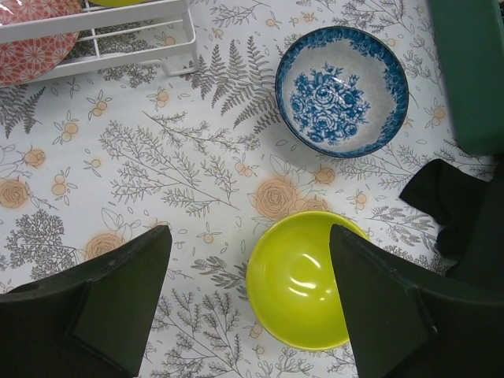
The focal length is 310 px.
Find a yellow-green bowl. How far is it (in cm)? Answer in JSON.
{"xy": [303, 290], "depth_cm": 28.0}
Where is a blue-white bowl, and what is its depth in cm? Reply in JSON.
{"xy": [342, 90], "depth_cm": 31.2}
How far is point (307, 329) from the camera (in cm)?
25.8
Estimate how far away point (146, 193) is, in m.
0.300
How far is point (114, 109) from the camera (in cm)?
30.6
